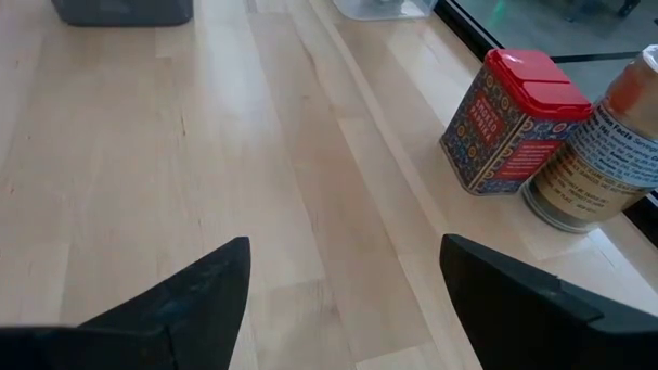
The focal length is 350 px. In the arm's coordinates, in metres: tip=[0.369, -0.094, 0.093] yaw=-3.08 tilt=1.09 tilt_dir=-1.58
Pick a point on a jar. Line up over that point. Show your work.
Jar: at (605, 152)
Where the gripper would land: (309, 355)
Error right in the picture ≈ 0.164 m
Error up in the picture ≈ 0.094 m
Picture right, in the arm's axes = (cos(yaw), sin(yaw)) = (cos(-3.08), sin(-3.08)) = (-0.998, -0.062)
Picture up, in the arm's axes = (-sin(yaw), cos(yaw)) = (0.062, -0.998)
Move = error right × picture right + error up × picture up = 0.164 × (-0.998, -0.062) + 0.094 × (0.062, -0.998) = (-0.158, -0.104) m
New position = tip + move = (0.369, -0.094) + (-0.158, -0.104) = (0.211, -0.198) m
Length of the move = √((-0.158)² + (-0.104)²) = 0.189 m
Lined up to begin with (within 0.02 m)? 0.189 ≥ 0.02, so no
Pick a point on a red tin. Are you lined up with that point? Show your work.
Red tin: at (512, 119)
Where the gripper would land: (309, 355)
Error right in the picture ≈ 0.117 m
Error up in the picture ≈ 0.119 m
Picture right, in the arm's axes = (cos(yaw), sin(yaw)) = (cos(-3.08), sin(-3.08)) = (-0.998, -0.062)
Picture up, in the arm's axes = (-sin(yaw), cos(yaw)) = (0.062, -0.998)
Move = error right × picture right + error up × picture up = 0.117 × (-0.998, -0.062) + 0.119 × (0.062, -0.998) = (-0.109, -0.126) m
New position = tip + move = (0.369, -0.094) + (-0.109, -0.126) = (0.260, -0.220) m
Length of the move = √((-0.109)² + (-0.126)²) = 0.167 m
Lined up (within 0.02 m)? 0.167 ≥ 0.02, so no
